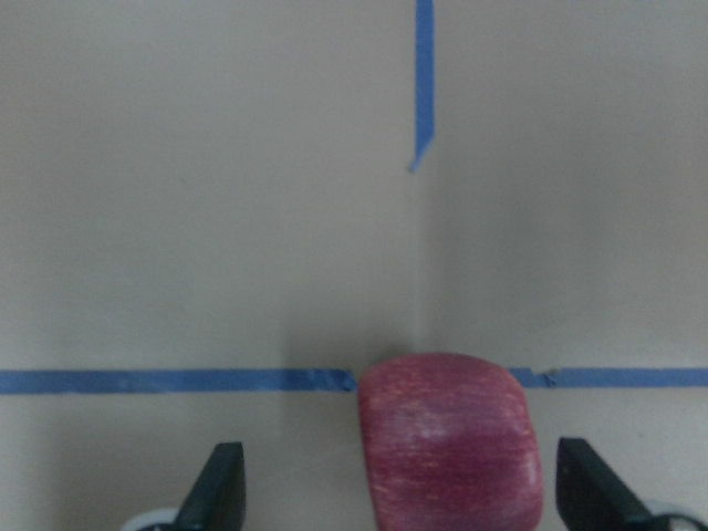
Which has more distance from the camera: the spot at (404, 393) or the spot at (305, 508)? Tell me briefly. That would be the spot at (305, 508).
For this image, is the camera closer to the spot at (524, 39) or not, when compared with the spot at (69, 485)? No.
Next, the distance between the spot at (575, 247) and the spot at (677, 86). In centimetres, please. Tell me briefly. roughly 10.5cm
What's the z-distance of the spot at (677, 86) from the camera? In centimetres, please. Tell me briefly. It's 26.7cm away.
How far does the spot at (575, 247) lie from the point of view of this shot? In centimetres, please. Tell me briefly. 25.1cm from the camera.
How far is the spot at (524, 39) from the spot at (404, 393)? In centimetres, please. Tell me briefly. Roughly 18.2cm in a straight line.
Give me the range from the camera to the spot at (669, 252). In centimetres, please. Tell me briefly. It's roughly 26.1cm from the lens.
